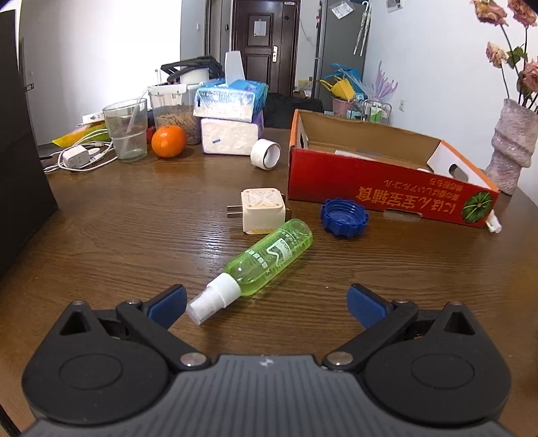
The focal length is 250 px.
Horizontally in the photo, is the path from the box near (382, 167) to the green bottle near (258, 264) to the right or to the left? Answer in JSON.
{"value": "left"}
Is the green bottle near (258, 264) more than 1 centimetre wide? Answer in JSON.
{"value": true}
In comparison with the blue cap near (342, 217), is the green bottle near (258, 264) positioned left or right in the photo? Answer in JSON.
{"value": "left"}
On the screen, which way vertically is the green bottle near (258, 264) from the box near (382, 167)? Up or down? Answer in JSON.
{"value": "down"}
